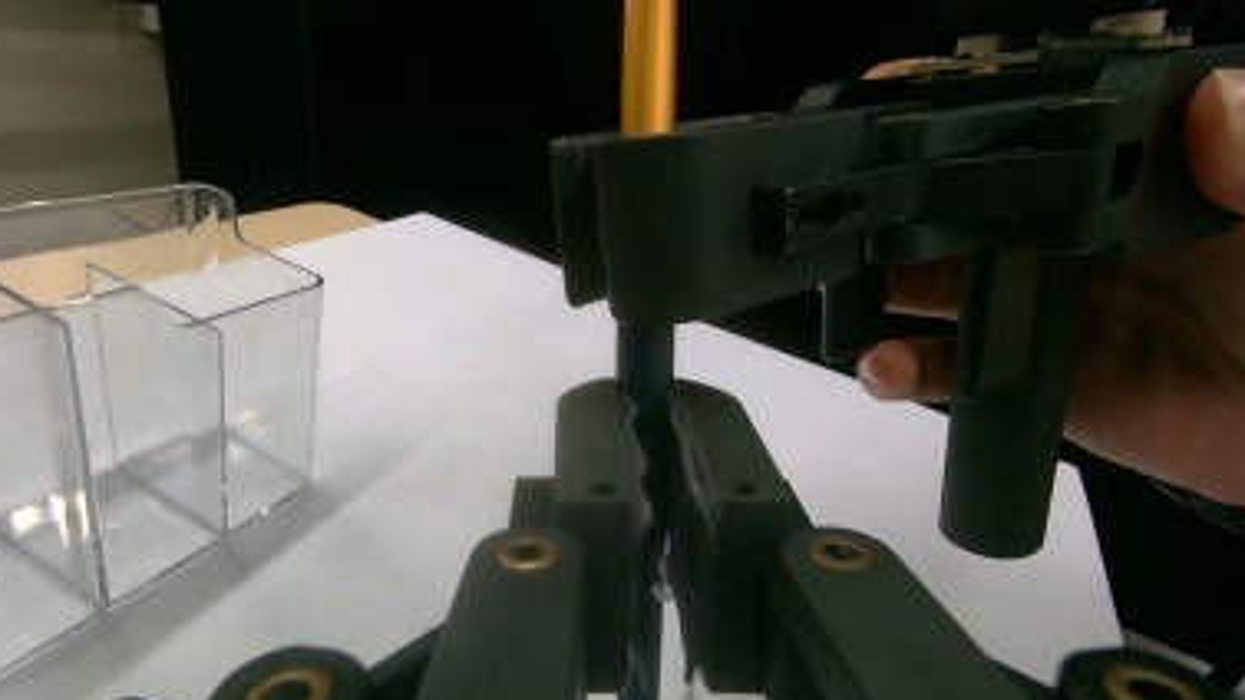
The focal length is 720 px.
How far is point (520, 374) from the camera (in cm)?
38.5
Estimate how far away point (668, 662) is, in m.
0.242
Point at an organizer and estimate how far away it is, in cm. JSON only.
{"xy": [94, 335], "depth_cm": 16.7}
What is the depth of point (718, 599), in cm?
6.4
